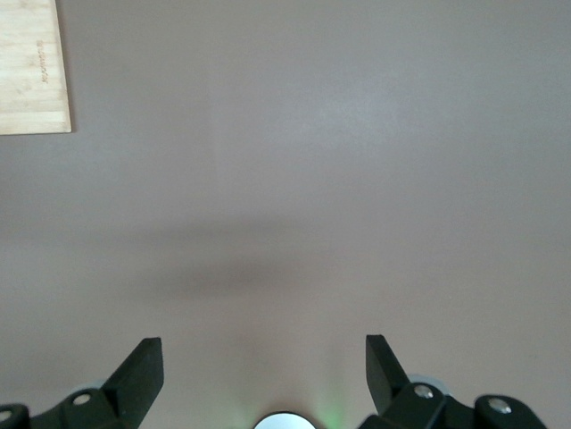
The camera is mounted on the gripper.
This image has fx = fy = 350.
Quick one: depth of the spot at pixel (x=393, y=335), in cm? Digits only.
67.0
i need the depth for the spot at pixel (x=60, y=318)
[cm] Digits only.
68.5
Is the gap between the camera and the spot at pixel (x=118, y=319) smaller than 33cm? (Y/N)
N
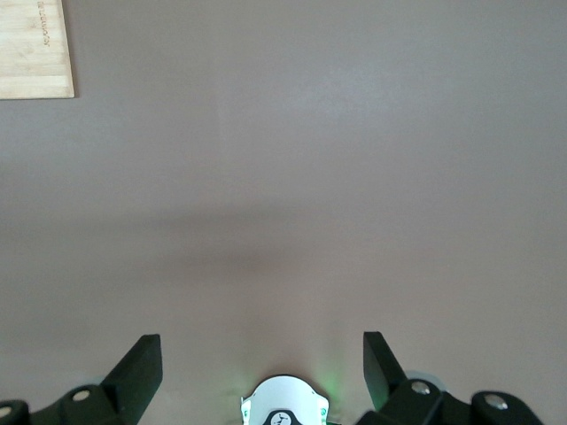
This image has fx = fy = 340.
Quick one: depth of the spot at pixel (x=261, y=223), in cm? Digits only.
66.0
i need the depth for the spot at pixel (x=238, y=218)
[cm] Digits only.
65.9
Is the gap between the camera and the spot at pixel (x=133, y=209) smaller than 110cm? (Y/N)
Y
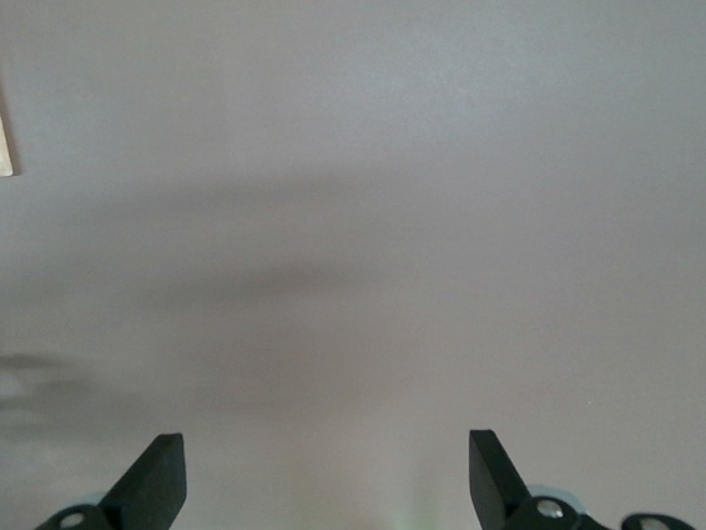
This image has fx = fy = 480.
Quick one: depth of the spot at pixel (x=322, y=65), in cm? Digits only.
53.1
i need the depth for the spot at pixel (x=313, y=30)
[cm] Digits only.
52.2
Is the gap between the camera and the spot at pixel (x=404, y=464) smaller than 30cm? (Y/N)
N
